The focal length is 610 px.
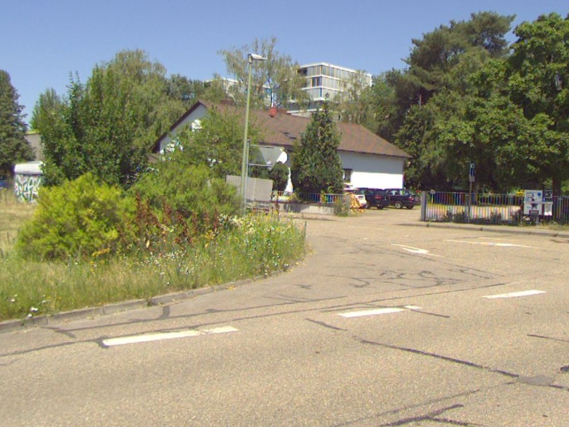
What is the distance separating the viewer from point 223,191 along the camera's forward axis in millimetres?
14790

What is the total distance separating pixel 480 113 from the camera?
85.9 ft

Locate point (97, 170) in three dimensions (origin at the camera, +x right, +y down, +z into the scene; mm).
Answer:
(-4028, -886, 13152)

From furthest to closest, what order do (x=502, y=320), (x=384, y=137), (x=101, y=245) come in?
(x=384, y=137), (x=101, y=245), (x=502, y=320)

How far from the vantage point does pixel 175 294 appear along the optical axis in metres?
8.65

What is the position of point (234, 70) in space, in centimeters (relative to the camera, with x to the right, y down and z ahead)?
(-654, -1785, 7909)

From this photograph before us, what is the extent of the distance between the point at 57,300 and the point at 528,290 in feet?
23.6

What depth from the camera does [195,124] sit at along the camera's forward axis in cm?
4063

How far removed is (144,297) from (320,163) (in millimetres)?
26730

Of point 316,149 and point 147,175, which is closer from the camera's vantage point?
point 147,175

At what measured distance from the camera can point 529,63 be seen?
2609 centimetres

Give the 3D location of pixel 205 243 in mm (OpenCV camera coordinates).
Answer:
(-1447, 528, 11235)

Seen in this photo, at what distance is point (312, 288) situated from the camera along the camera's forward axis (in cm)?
962

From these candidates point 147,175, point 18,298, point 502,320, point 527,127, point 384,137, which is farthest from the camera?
point 384,137

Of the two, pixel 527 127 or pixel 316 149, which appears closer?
pixel 527 127

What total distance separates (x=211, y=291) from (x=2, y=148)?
6502 centimetres

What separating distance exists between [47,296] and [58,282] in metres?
0.46

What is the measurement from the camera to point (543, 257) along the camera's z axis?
14.9 m

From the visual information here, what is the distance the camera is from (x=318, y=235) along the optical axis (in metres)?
19.5

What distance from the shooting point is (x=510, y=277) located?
11.5m

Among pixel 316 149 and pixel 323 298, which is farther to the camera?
pixel 316 149

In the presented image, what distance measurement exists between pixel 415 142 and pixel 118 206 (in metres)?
55.4

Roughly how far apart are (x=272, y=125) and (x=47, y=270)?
40.2m
